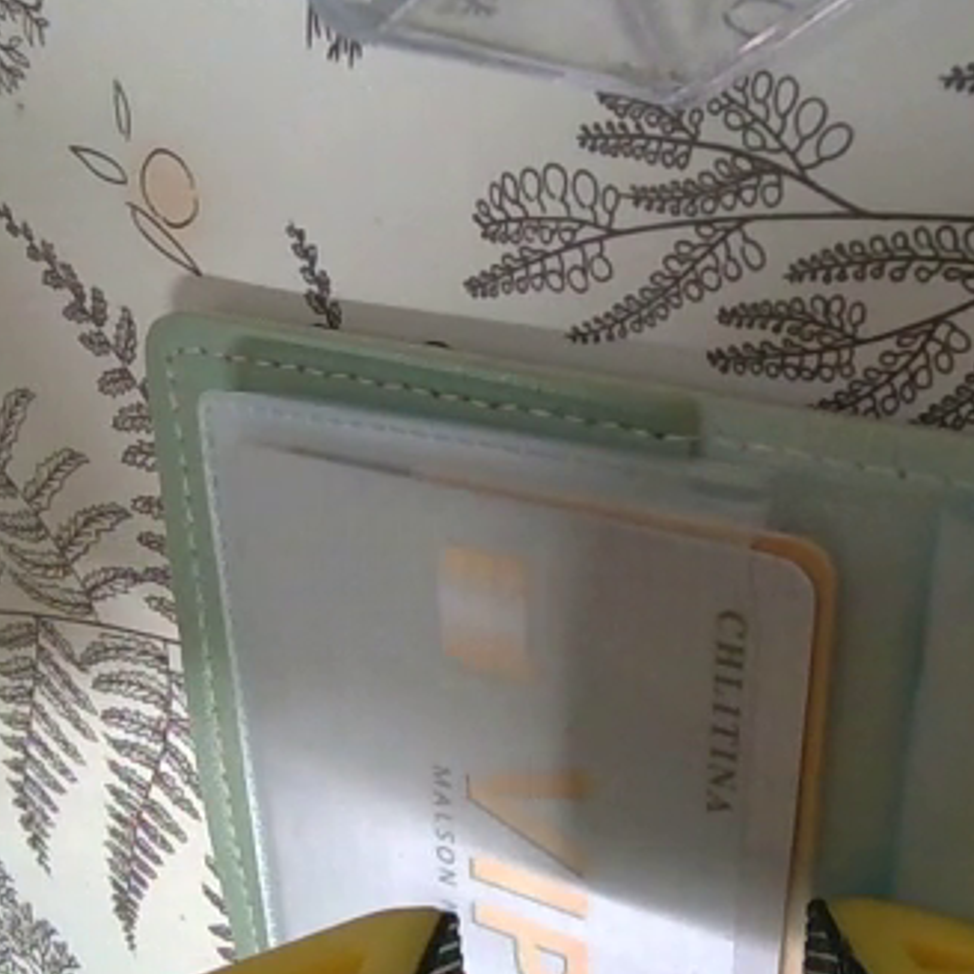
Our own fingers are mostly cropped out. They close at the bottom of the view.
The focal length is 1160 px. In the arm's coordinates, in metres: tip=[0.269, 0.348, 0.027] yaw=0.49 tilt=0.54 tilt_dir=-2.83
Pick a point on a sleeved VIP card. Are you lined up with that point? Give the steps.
Sleeved VIP card: pixel (550, 782)
Going straight down, the gripper lands at: (664, 919)
Offset right in the image ≈ -0.010 m
Offset up in the image ≈ 0.010 m
Image right, in the arm's axes = (cos(yaw), sin(yaw)) = (cos(0.49), sin(0.49)) = (0.882, 0.471)
Image up, in the arm's axes = (-sin(yaw), cos(yaw)) = (-0.471, 0.882)
Move = offset right × image right + offset up × image up = -0.010 × (0.882, 0.471) + 0.010 × (-0.471, 0.882) = (-0.014, 0.004) m
Target = tip + move = (0.269, 0.348) + (-0.014, 0.004) = (0.255, 0.352) m
Length of the move = √((-0.014)² + 0.004²) = 0.015 m
Lined up (within 0.02 m)? 0.015 < 0.02, so yes
